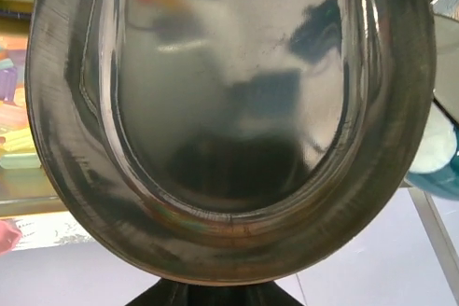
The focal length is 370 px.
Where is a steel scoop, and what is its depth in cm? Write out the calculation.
Location: (229, 116)
Endpoints: (32, 126), (423, 126)
Size in pixels = 423 - 32 = 391 px
Actual size ≈ 10.3 cm
Depth = focal length * actual size / size in pixels = 370 * 10.3 / 391 = 9.7 cm
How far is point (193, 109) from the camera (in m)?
0.107
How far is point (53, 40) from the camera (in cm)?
9.9
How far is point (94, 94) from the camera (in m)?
0.105
